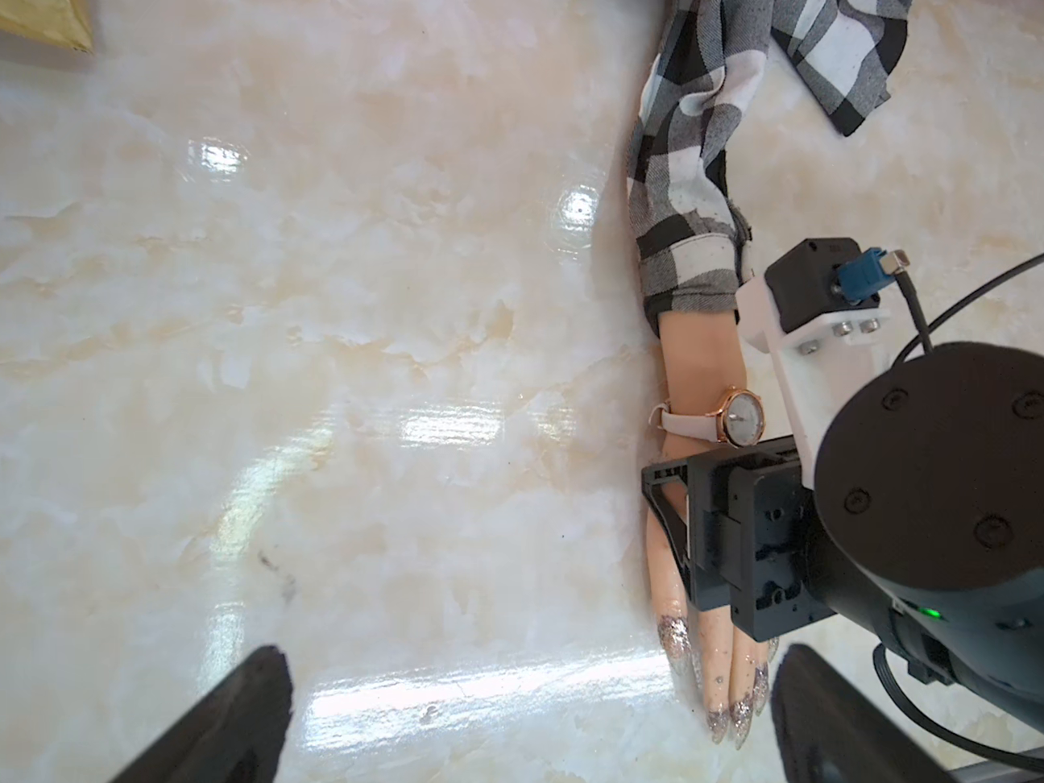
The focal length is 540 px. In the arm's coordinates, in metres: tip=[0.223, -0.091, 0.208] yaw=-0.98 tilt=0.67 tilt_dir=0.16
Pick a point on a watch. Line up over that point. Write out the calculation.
Watch: at (732, 425)
Where the gripper would land: (422, 521)
Error right in the image ≈ 0.145 m
Error up in the image ≈ 0.045 m
Image right, in the arm's axes = (cos(yaw), sin(yaw)) = (cos(-0.98), sin(-0.98)) = (0.557, -0.830)
Image up, in the arm's axes = (-sin(yaw), cos(yaw)) = (0.830, 0.557)
Move = error right · image right + error up · image up = 0.145 · (0.557, -0.830) + 0.045 · (0.830, 0.557) = (0.118, -0.095) m
Goal = tip + move = (0.223, -0.091) + (0.118, -0.095) = (0.341, -0.186) m
Distance to move = √(0.118² + (-0.095)²) = 0.151 m
Lined up before moving (within 0.02 m)? 0.151 ≥ 0.02, so no
